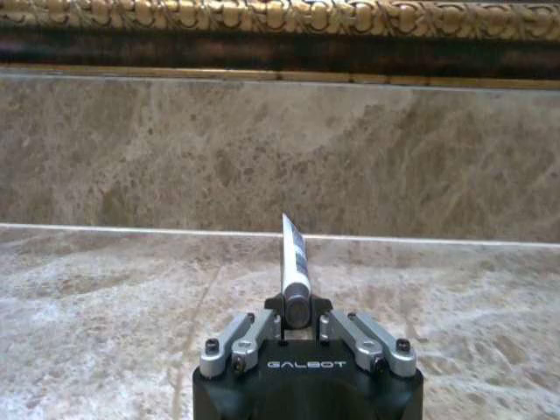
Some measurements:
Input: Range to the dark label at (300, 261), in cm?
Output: Roughly 23.8 cm from the viewpoint.
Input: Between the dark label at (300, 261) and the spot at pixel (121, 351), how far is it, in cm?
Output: About 13.7 cm, straight-line.
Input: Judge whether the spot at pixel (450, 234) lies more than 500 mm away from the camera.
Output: No.
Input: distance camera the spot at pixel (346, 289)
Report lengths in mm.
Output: Roughly 243 mm from the viewpoint.
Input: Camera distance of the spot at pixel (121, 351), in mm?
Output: Close to 184 mm.
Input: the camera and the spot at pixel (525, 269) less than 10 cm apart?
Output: No.
